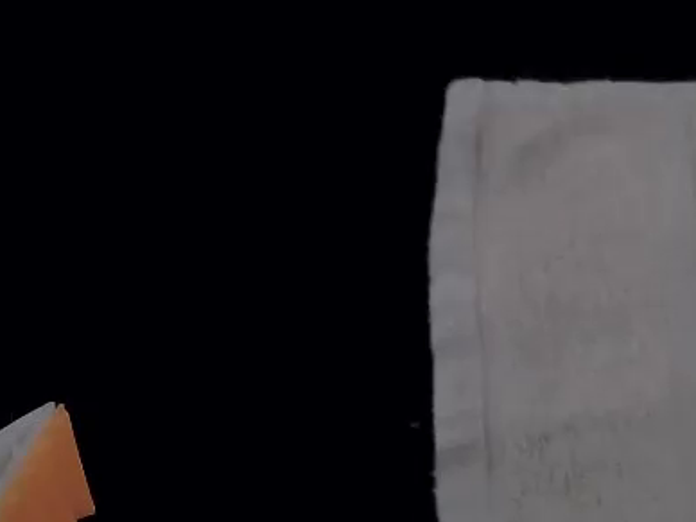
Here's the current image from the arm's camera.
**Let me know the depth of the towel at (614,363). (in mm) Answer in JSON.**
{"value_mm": 268}

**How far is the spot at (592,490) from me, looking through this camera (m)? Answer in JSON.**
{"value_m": 0.249}

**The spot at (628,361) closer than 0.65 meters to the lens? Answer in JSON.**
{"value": true}

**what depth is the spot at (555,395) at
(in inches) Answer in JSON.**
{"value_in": 10.4}

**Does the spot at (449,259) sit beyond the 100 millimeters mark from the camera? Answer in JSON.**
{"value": true}

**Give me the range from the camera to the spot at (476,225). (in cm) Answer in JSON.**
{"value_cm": 29.6}

